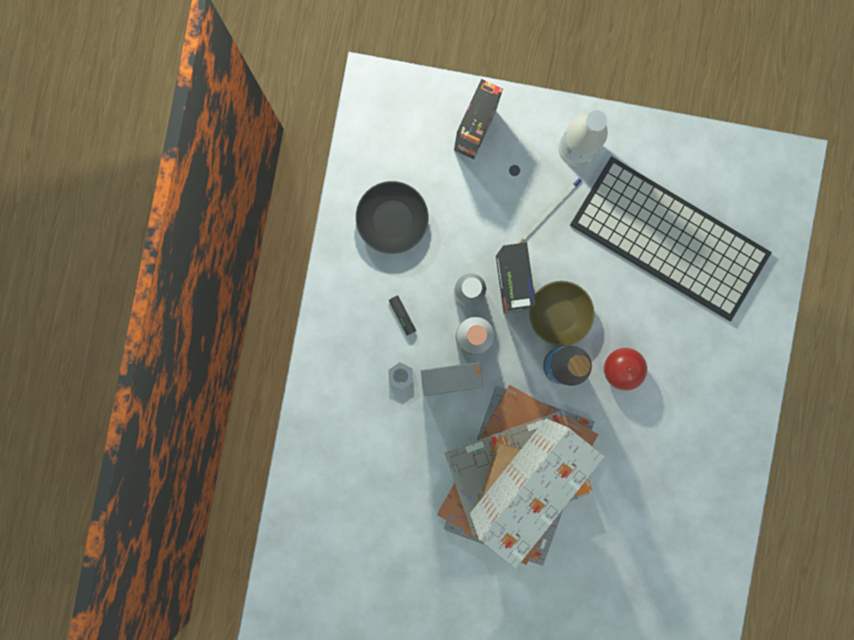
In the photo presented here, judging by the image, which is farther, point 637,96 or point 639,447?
point 637,96

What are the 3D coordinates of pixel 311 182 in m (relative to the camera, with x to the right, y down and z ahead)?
(-0.271, -0.323, 2.974)

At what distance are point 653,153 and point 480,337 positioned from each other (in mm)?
438

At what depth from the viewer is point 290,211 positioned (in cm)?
297.1

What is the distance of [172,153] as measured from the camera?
1882mm

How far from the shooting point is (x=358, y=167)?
204.0 centimetres

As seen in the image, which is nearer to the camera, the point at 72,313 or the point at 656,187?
the point at 656,187

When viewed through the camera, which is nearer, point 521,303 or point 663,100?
point 521,303

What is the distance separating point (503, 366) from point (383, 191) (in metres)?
0.341

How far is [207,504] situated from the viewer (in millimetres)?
2876

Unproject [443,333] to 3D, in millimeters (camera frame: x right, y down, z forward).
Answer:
(26, 22, 2032)

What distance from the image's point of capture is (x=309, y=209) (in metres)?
2.971

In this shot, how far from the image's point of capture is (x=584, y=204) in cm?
202.7

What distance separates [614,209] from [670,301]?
0.175 m

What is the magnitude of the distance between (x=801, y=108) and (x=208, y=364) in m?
1.518

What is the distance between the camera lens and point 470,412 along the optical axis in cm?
202.8

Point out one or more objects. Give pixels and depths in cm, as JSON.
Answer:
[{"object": "box", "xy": [452, 379], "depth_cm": 184.7}]

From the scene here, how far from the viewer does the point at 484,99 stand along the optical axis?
1878 millimetres
